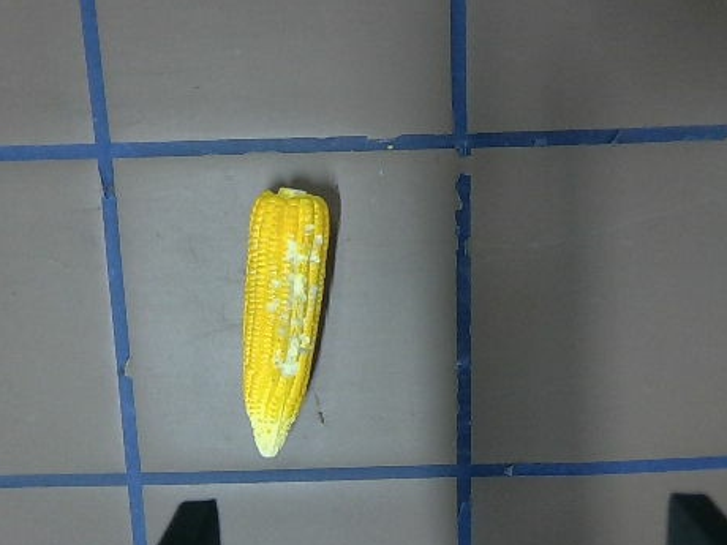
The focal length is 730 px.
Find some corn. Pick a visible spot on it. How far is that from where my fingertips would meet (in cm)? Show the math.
Where the fingertips would meet: at (437, 515), depth ≈ 16.0 cm
Corn: at (290, 221), depth ≈ 45.8 cm
Ahead = object depth - fingertip depth = 45.8 - 16.0 = 29.8 cm
Right of the fingertips ≈ -6.9 cm
Down from the fingertips ≈ -7.7 cm
Straight-line distance = √(ahead² + right² + down²) = √(29.8² + (-6.9)² + (-7.7)²) = 31.5 cm
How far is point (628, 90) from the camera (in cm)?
48.5
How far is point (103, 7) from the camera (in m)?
0.474
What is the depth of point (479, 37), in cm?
47.8
